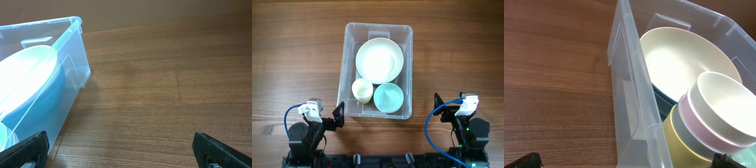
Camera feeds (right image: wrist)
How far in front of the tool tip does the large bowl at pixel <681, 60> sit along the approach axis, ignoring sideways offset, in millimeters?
About 304 mm.
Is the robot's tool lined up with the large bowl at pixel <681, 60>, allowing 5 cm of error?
No.
